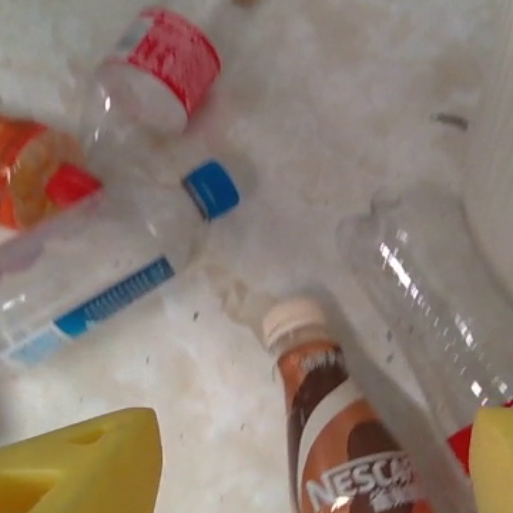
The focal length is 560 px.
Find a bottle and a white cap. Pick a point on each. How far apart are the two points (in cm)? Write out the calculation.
Bottle: at (23, 299), depth ≈ 27.2 cm
White cap: at (299, 311), depth ≈ 28.6 cm
Offset across the image ≈ 13.5 cm
Depth offset = 28.6 - 27.2 = 1.4 cm
Distance = sqrt(offset across the image^2 + depth offset^2) = sqrt(13.5^2 + 1.4^2) = 13.6 cm
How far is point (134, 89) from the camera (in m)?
0.32
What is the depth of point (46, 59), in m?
0.41
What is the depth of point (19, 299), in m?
0.27
